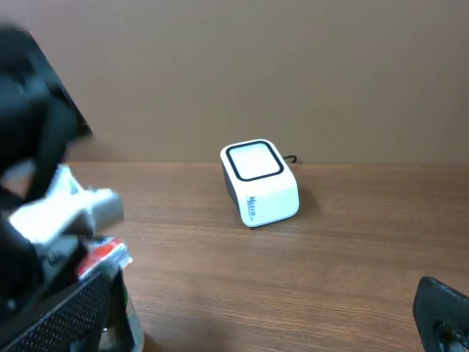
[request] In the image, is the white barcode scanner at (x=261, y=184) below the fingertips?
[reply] No.
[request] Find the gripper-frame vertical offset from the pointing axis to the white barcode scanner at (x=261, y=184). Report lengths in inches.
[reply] 4.9 inches down.
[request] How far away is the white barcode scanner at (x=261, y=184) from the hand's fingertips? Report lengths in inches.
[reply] 13.7 inches.
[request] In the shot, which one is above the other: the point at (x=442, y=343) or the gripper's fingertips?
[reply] The gripper's fingertips.
